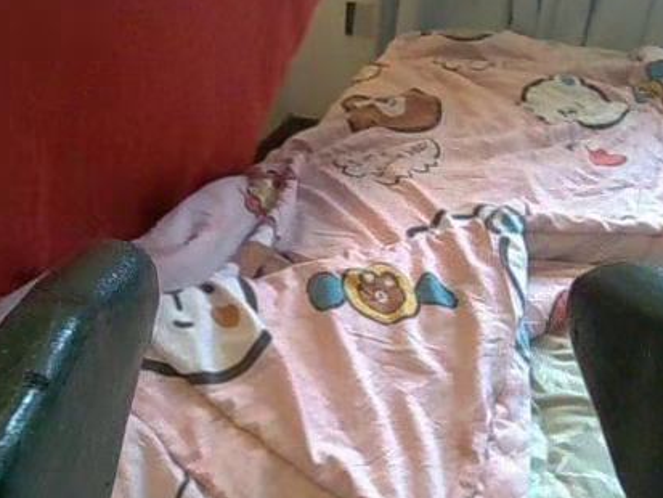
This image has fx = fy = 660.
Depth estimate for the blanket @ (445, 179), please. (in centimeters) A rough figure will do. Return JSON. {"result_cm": 85}
